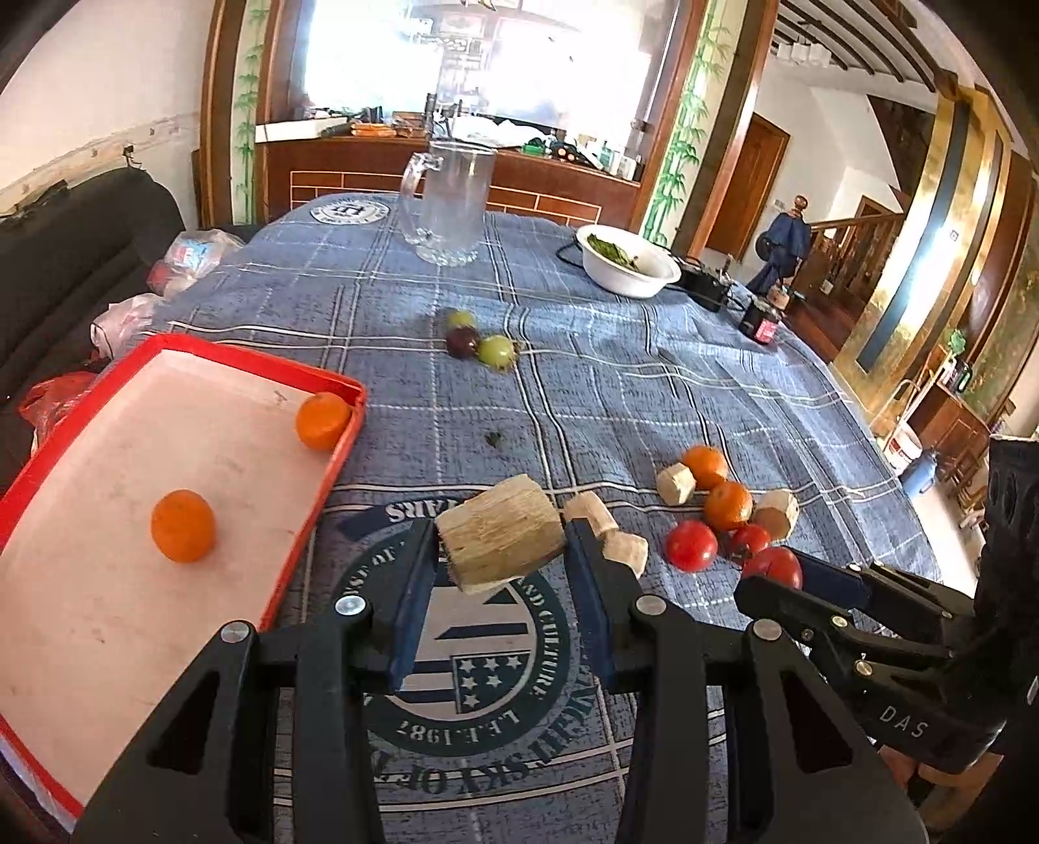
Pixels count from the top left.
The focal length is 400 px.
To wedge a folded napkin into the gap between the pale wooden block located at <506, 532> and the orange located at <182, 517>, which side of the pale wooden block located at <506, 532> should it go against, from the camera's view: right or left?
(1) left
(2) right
(1) left
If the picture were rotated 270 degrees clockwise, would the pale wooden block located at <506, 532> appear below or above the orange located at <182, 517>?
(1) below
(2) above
(2) above
